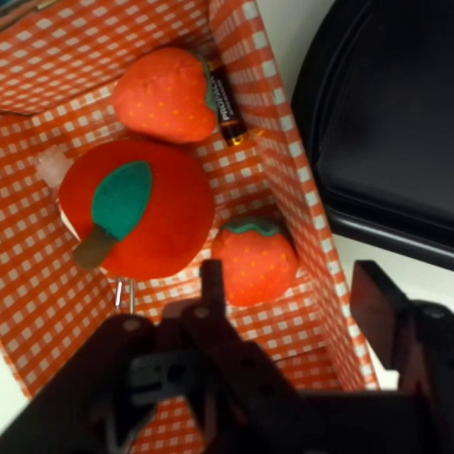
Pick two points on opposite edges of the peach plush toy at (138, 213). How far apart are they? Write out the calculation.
Real size ≈ 7.5 cm
Endpoints: (119, 140), (156, 278)
Apparent size = √((156 - 119)² + (278 - 140)²) = 143 px
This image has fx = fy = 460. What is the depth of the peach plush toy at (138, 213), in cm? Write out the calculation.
Distance = focal length × real size / apparent size = 460 × 7.5 / 143 = 24.1 cm
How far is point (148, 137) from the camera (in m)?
0.245
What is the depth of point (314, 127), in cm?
25.2
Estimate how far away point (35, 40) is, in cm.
20.5
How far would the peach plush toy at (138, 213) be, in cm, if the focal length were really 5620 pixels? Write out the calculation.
Distance = focal length × real size / apparent size = 5620 × 7.5 / 143 = 294.8 cm
